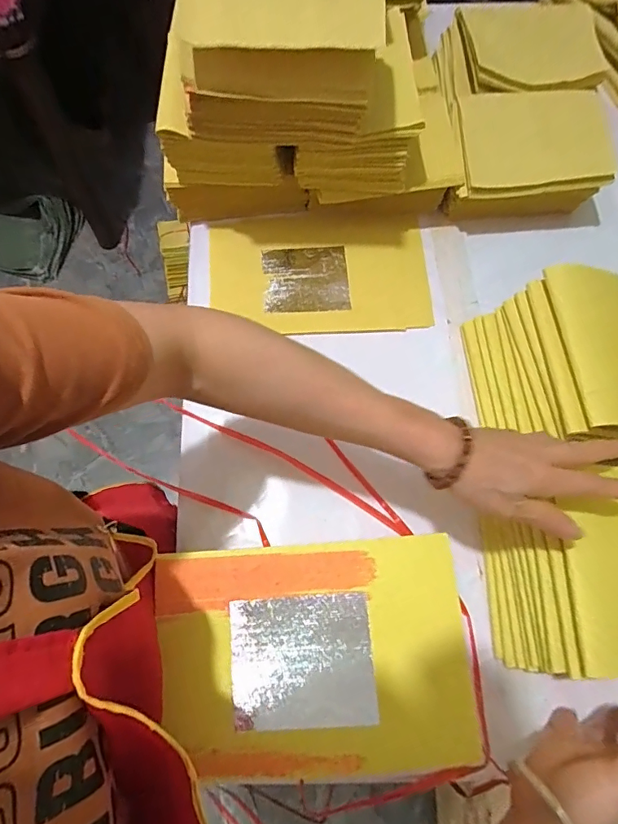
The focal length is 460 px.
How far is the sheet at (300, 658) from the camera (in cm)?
34.8
